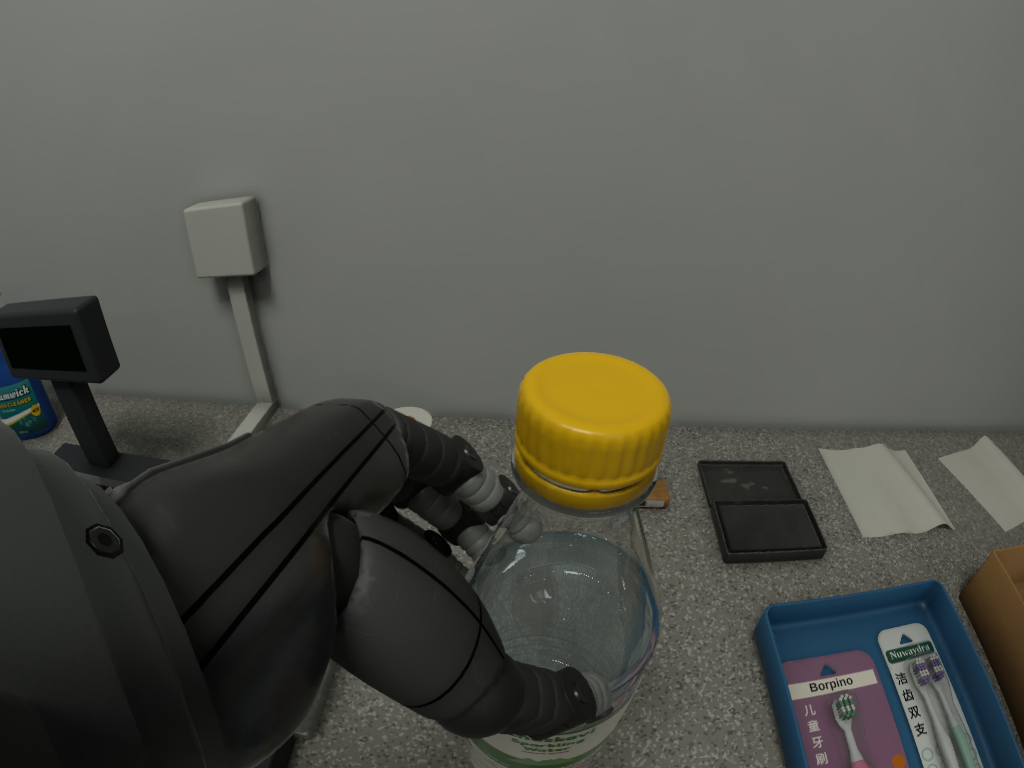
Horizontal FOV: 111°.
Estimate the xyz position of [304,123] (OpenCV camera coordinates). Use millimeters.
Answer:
(-216, -271, 476)

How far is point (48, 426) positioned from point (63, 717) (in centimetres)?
89.3

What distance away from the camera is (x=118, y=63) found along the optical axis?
430mm

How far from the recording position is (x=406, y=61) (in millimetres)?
440

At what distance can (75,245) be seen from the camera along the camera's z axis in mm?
561

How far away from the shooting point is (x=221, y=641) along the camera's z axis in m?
0.04

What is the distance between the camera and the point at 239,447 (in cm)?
7.7

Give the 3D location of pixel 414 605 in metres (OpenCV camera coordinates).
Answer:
(-0.014, 0.032, 0.072)

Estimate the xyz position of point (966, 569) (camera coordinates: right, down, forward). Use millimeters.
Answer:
(487, 199, 395)

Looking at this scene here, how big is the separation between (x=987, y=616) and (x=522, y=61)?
0.69m

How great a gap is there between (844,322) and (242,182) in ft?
2.34

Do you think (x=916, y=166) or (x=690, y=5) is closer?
(x=690, y=5)

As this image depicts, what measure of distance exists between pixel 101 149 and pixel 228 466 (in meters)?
0.72

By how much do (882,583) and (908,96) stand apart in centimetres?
50.4

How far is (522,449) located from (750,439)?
1.913 ft

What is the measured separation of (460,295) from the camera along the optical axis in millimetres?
570

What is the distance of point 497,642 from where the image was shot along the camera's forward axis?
0.275 ft

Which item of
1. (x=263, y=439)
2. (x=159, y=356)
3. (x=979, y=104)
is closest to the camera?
(x=263, y=439)

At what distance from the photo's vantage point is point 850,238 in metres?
0.49

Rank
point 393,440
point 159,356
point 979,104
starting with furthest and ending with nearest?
point 159,356 > point 979,104 > point 393,440

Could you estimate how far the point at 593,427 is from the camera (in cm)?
9.3

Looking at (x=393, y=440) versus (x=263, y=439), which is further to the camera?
(x=393, y=440)

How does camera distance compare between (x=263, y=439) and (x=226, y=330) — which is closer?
(x=263, y=439)
